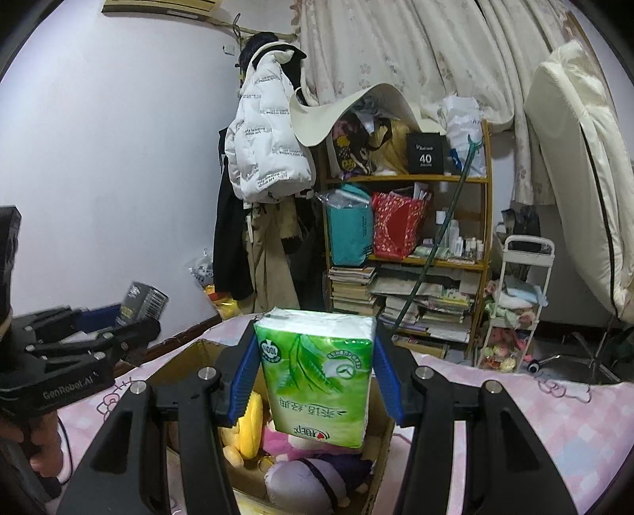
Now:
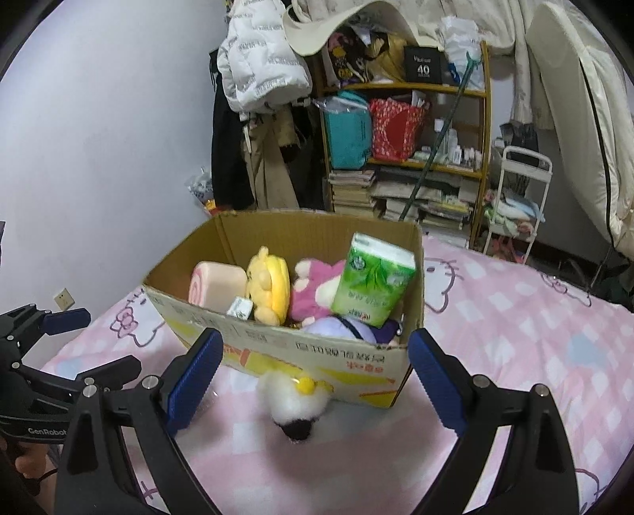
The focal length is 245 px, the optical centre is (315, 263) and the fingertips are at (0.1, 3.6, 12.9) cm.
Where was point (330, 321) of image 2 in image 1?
[300, 467]
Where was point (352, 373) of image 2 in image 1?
out of view
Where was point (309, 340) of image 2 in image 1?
[267, 507]
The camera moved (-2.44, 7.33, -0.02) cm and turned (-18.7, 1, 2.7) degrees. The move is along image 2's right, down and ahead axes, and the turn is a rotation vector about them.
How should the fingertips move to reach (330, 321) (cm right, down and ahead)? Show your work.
In image 1: (300, 467)
Lens distortion: too large to triangulate
Estimated depth ≈ 21.3 cm
Right of the camera = (x - centre x) · depth / focal length = (330 - 315) · 21.3 / 245 = 1.3 cm
Down from the camera = (y - centre y) · depth / focal length = (321 - 263) · 21.3 / 245 = 5.0 cm
From the fingertips = (right, down, depth) - fingertips = (1.3, 5.0, 21.3) - (0.1, 3.6, 12.9) = (1.2, 1.4, 8.4) cm
If I closed now, would that point be between the fingertips? no
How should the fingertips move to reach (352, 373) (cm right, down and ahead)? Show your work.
In image 1: out of view, so can't triangulate
Estimated depth ≈ 15.5 cm
Right of the camera ≈ 2.5 cm
Down from the camera ≈ 7.6 cm
From the fingertips = (right, down, depth) - fingertips = (2.5, 7.6, 15.5) - (0.1, 3.6, 12.9) = (2.4, 4.0, 2.6) cm
If I closed now, would that point be between the fingertips? no
